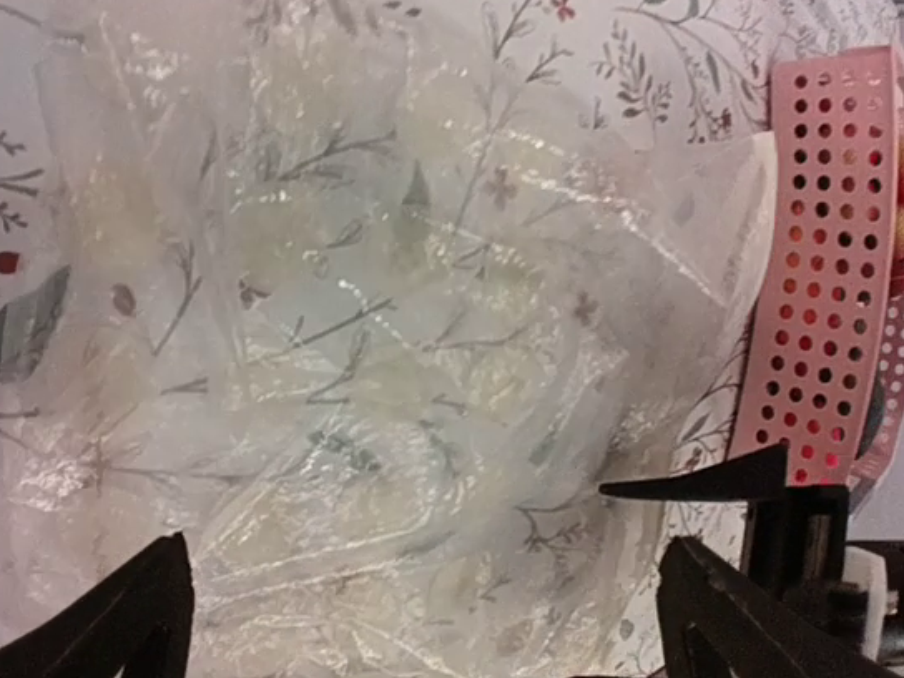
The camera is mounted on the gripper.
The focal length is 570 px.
**Question:** I'm aiming for the pink basket at (x=825, y=321): left or right from here? Reply in plain English.
**Answer:** To center on the pink basket at (x=825, y=321), the arm must translate right.

**Question:** If we only count the gripper's forward direction, how far is the pink basket at (x=825, y=321) from the fingertips? A rough figure will do. Reply in plain English.
**Answer:** In the pointing direction, the distance still to close between the jaws and the pink basket at (x=825, y=321) is 16 centimeters.

